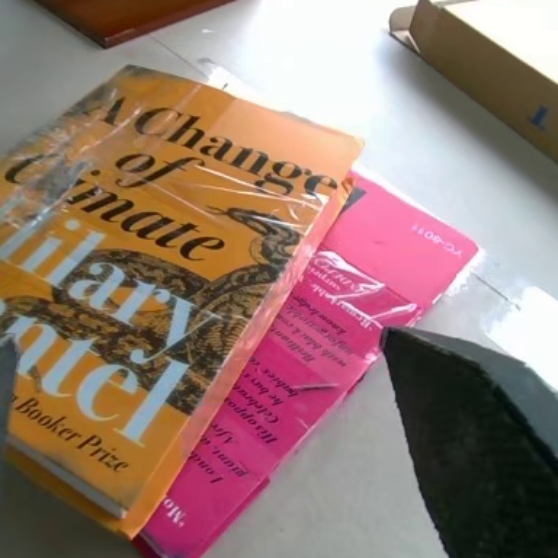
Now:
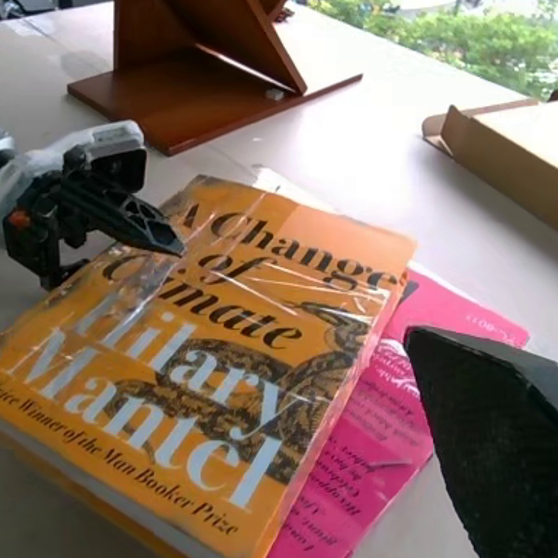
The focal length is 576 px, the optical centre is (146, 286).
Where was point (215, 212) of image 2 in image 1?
[142, 107]
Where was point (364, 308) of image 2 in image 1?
[297, 216]
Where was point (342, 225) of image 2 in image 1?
[283, 123]
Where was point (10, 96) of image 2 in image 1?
out of view
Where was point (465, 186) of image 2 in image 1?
[430, 87]
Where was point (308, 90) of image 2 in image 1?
out of view
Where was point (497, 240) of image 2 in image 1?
[458, 146]
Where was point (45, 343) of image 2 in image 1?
out of view
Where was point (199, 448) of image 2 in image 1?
[94, 373]
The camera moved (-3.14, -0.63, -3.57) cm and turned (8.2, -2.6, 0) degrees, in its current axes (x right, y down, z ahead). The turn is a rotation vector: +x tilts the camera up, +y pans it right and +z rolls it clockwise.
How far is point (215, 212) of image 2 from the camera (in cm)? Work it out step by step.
In image 1: (142, 107)
Lens distortion: small
With the camera's turn undone = (142, 107) rotated by (-8.2, 2.6, 0) degrees = (168, 194)
Disparity in x = 168 − 215 = -47 px
Pixels from centre = 168 − 146 = 22 px
Depth = (focal length × move right − pixels from centre × move ahead) ÷ disparity = (576 × (-3.14) − 22 × (-3.57)) ÷ (-47) = (-1808.64 − (-78.54)) ÷ (-47) = -1730.1 ÷ (-47) = 36.8 cm
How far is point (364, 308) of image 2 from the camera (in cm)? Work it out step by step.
In image 1: (297, 216)
Lens distortion: small
With the camera's turn undone = (297, 216) rotated by (-8.2, 2.6, 0) degrees = (324, 298)
Disparity in x = 324 − 364 = -40 px
Pixels from centre = 324 − 146 = 178 px
Depth = (focal length × move right − pixels from centre × move ahead) ÷ disparity = (576 × (-3.14) − 178 × (-3.57)) ÷ (-40) = (-1808.64 − (-635.46)) ÷ (-40) = -1173.18 ÷ (-40) = 29.3 cm
